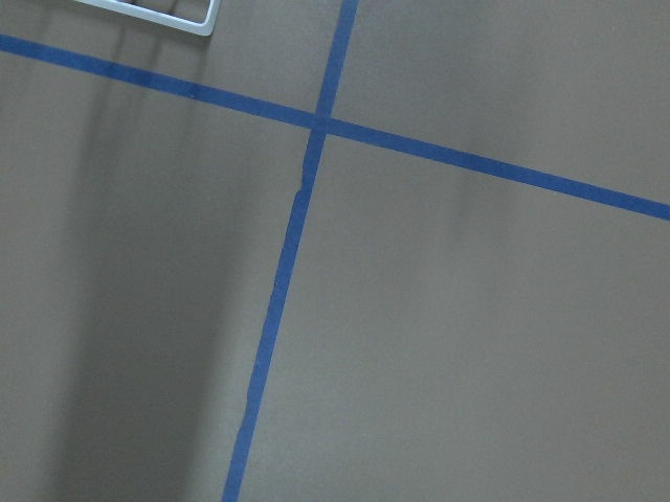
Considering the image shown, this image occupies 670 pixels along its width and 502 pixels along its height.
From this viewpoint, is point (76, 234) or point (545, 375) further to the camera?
point (545, 375)

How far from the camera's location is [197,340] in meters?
0.31

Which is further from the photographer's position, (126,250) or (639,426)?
(639,426)

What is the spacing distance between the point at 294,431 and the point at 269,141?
186mm

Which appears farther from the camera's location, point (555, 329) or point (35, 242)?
point (555, 329)

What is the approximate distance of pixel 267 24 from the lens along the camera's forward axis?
0.985 ft

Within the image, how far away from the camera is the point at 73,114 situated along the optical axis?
295 millimetres

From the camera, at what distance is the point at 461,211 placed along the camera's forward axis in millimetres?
313

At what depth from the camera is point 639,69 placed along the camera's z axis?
31.6 cm

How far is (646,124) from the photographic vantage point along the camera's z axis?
0.32 m

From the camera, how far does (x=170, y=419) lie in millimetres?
306

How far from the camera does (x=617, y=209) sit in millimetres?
320

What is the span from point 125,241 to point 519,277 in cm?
25.3

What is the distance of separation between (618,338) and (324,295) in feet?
0.65

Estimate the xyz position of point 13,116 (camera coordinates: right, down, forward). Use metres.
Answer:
(-0.197, -0.081, 0.293)

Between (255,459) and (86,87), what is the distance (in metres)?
0.26

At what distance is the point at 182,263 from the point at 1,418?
0.15m

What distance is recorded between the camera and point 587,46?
0.31m

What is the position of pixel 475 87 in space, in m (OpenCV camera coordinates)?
(0.089, -0.104, 0.310)

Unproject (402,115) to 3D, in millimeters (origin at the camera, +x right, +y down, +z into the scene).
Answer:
(42, -85, 308)

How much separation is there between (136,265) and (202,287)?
43 millimetres
